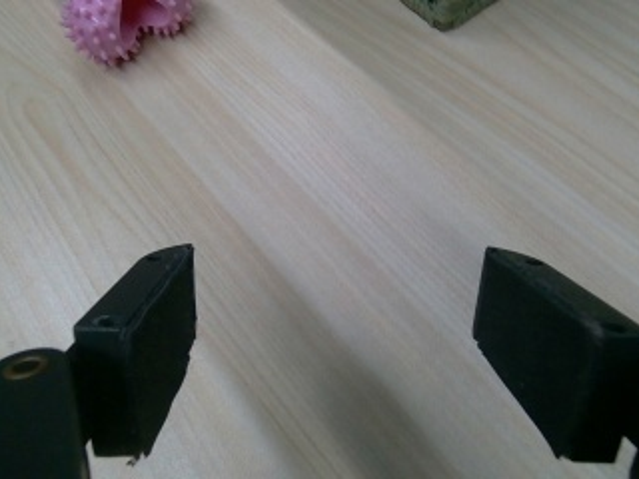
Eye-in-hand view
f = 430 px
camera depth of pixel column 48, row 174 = 17.3cm
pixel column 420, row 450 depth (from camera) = 13.6cm
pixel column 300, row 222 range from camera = 16.4cm
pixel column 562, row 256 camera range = 15.8cm
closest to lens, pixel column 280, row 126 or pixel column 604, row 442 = Pixel column 604, row 442
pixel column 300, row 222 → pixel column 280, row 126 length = 4.4cm
